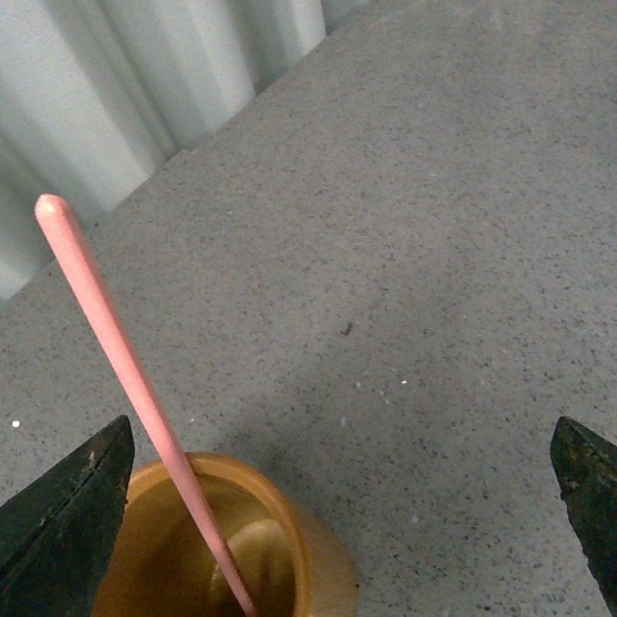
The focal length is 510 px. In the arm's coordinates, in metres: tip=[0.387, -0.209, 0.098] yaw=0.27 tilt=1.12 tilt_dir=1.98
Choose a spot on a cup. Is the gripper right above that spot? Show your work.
Cup: pixel (296, 566)
Going straight down, the gripper lands at: (406, 562)
Error right in the picture ≈ -0.025 m
Error up in the picture ≈ -0.016 m
Picture right, in the arm's axes = (cos(yaw), sin(yaw)) = (cos(0.27), sin(0.27)) = (0.964, 0.267)
Picture up, in the arm's axes = (-sin(yaw), cos(yaw)) = (-0.267, 0.964)
Move = error right × picture right + error up × picture up = -0.025 × (0.964, 0.267) + (-0.016) × (-0.267, 0.964) = (-0.020, -0.022) m
Goal = tip + move = (0.387, -0.209) + (-0.020, -0.022) = (0.367, -0.231) m
Distance to move = √((-0.020)² + (-0.022)²) = 0.030 m
Lined up (within 0.02 m)? 0.030 ≥ 0.02, so no
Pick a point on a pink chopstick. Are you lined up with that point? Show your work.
Pink chopstick: pixel (53, 212)
Going straight down, the gripper lands at: (406, 562)
Error right in the picture ≈ -0.063 m
Error up in the picture ≈ 0.053 m
Picture right, in the arm's axes = (cos(yaw), sin(yaw)) = (cos(0.27), sin(0.27)) = (0.964, 0.267)
Picture up, in the arm's axes = (-sin(yaw), cos(yaw)) = (-0.267, 0.964)
Move = error right × picture right + error up × picture up = -0.063 × (0.964, 0.267) + 0.053 × (-0.267, 0.964) = (-0.075, 0.034) m
Goal = tip + move = (0.387, -0.209) + (-0.075, 0.034) = (0.312, -0.175) m
Distance to move = √((-0.075)² + 0.034²) = 0.082 m
Lined up (within 0.02 m)? 0.082 ≥ 0.02, so no
